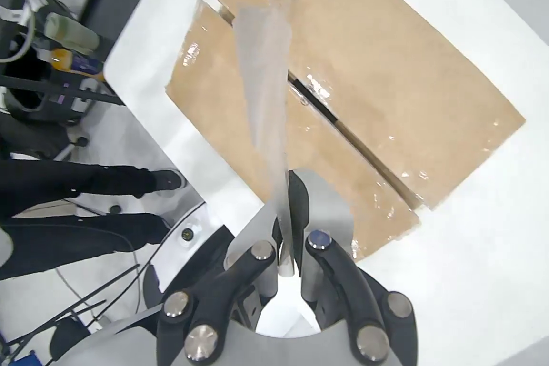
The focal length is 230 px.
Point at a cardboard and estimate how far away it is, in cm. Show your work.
Pixel: (401, 91)
Opposite edges: (319, 98), (412, 9)
Size in the image = sqrt((412 - 319)^2 + (98 - 9)^2) = 129 px
Real size: about 12.0 cm
Distance = focal length * real size / size in the image = 230 * 12.0 / 129 = 21.4 cm
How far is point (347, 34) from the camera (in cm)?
21.4
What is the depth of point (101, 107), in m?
1.276
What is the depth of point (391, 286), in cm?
40.6
